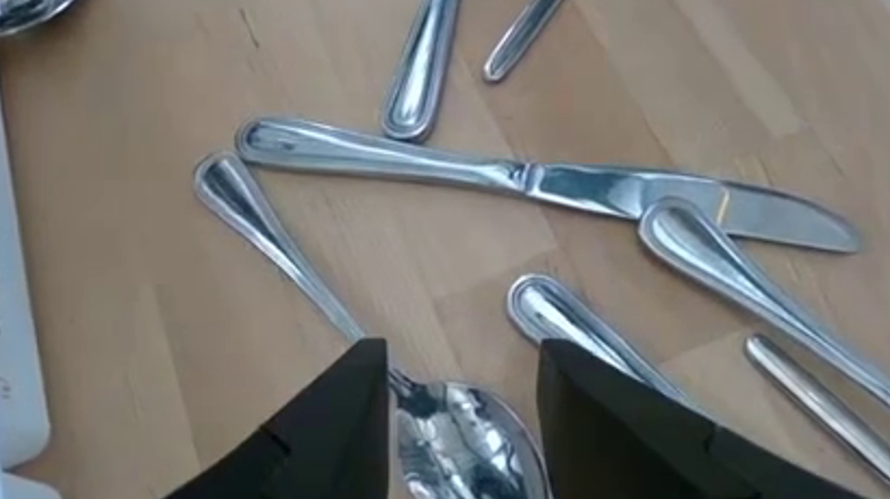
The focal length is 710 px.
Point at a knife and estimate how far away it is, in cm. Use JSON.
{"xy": [281, 142], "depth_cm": 27.3}
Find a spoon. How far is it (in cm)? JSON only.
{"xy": [469, 454], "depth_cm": 20.6}
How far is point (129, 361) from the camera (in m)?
0.255
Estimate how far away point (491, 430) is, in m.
0.210
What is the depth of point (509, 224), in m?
0.248
